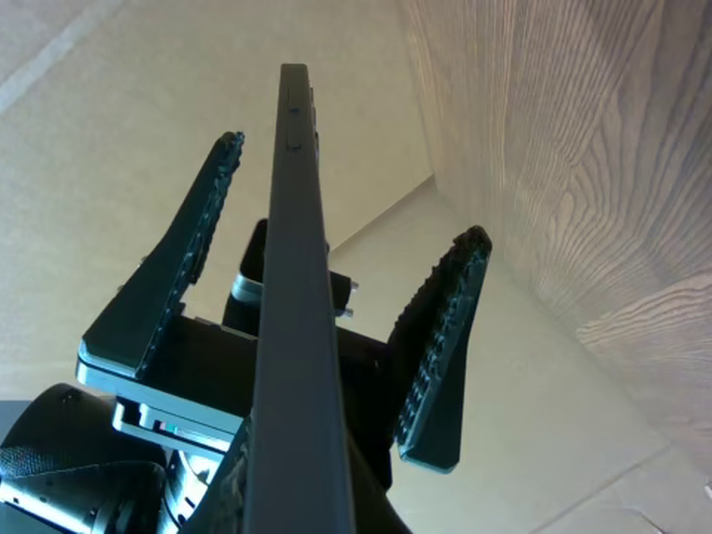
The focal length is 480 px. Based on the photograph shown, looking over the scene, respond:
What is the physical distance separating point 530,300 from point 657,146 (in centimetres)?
65.4

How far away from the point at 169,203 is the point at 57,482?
40.7 centimetres

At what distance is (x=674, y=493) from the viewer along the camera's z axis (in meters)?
0.849

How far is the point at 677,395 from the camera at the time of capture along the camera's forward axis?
0.635 meters

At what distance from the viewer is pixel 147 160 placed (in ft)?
1.566

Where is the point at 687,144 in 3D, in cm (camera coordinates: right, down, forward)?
(19.6, -7.3, 30.3)

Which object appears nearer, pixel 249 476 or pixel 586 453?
pixel 249 476

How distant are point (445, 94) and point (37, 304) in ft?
1.800

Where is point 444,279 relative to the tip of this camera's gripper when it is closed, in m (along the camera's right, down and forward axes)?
(0.040, -0.030, 0.078)

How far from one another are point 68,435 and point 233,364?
102mm

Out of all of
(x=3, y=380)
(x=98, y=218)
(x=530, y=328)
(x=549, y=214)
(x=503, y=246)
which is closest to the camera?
(x=98, y=218)

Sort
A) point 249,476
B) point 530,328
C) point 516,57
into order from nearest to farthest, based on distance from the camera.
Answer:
point 249,476 < point 516,57 < point 530,328

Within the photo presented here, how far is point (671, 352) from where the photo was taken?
549 mm

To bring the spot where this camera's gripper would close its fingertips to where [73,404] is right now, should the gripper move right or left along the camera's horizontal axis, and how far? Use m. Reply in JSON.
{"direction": "left", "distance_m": 0.123}

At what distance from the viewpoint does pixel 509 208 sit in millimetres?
666

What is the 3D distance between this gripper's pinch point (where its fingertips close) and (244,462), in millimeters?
24

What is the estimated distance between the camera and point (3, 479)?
19.0 centimetres

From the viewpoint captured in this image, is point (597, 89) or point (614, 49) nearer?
point (614, 49)

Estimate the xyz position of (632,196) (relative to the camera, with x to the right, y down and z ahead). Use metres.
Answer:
(0.212, -0.054, 0.390)

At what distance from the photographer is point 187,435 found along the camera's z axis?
6.01 inches

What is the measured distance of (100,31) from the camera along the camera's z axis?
1.130ft

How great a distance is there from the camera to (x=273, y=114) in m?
0.538

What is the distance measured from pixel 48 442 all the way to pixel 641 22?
0.357 m

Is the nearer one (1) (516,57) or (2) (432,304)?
(2) (432,304)

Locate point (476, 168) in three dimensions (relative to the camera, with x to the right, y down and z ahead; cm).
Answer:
(16.0, -13.2, 66.3)

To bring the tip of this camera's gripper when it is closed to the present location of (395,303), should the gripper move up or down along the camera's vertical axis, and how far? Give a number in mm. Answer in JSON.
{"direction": "down", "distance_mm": 40}

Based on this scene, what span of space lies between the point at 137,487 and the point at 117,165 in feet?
1.154
